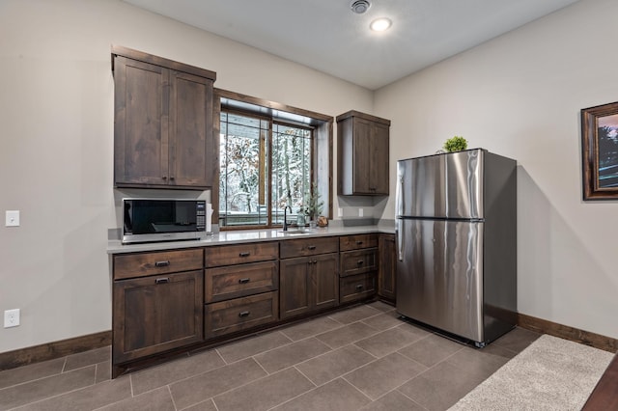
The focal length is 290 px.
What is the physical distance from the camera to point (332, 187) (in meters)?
4.18

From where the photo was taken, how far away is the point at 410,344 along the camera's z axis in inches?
104

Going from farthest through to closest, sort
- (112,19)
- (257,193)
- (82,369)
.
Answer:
(257,193)
(112,19)
(82,369)

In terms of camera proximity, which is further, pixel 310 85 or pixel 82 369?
pixel 310 85

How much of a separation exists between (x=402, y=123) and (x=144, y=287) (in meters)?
3.76

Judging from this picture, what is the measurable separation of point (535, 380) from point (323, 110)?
140 inches

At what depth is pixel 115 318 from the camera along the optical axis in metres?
2.10

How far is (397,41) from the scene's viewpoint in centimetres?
328

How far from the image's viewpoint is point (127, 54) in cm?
236

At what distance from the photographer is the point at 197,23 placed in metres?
2.99

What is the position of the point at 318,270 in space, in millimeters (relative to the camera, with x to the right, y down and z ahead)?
(101, 719, 3230)

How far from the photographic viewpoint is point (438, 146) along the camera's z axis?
3787 millimetres

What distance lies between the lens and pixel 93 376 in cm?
211

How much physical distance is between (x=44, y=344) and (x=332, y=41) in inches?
154

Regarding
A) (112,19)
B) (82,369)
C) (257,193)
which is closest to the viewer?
(82,369)

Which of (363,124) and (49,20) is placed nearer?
(49,20)

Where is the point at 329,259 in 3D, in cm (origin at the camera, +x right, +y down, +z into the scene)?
(24, 61, 333)

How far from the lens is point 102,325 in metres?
2.57

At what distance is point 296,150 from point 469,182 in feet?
7.52

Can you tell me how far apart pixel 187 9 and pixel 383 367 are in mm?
3582

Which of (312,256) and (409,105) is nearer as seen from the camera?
(312,256)

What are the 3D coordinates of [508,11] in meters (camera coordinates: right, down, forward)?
(1.89, -1.85, 2.78)

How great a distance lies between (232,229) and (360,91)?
2890 millimetres
